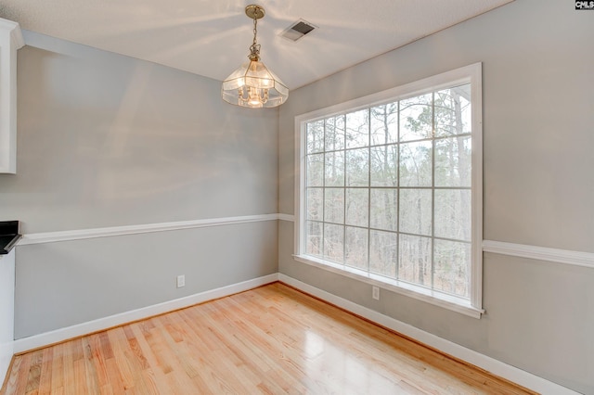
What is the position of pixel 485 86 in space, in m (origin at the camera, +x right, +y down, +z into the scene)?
(1.35, -0.79, 1.95)

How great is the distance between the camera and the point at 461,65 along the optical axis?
206 centimetres

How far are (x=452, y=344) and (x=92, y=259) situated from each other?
3.11m

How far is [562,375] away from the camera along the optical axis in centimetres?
166

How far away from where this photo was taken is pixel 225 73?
9.84 ft

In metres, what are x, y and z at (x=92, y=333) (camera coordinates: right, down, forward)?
(-1.83, 1.21, 2.43)

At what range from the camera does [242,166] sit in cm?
342

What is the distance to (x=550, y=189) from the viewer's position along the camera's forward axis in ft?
5.57

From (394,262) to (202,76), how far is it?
2834 millimetres

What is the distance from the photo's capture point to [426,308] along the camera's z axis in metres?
2.26

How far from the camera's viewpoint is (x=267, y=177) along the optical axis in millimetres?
3662

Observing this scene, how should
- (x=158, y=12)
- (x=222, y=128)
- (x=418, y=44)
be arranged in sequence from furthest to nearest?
(x=222, y=128)
(x=418, y=44)
(x=158, y=12)

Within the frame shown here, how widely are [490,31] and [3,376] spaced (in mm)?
4041

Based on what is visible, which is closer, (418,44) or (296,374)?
(296,374)

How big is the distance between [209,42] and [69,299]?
2.52 metres

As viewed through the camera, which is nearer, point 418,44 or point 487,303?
point 487,303

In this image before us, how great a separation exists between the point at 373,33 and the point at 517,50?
1003 mm

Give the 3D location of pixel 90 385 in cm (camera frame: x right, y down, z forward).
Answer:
(-138, 126, 182)

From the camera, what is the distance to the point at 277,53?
2566 millimetres

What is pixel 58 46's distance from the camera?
89.0 inches

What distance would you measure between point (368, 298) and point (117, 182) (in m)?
2.65

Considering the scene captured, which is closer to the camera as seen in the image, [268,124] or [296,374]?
[296,374]

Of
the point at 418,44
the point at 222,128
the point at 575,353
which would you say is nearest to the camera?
the point at 575,353
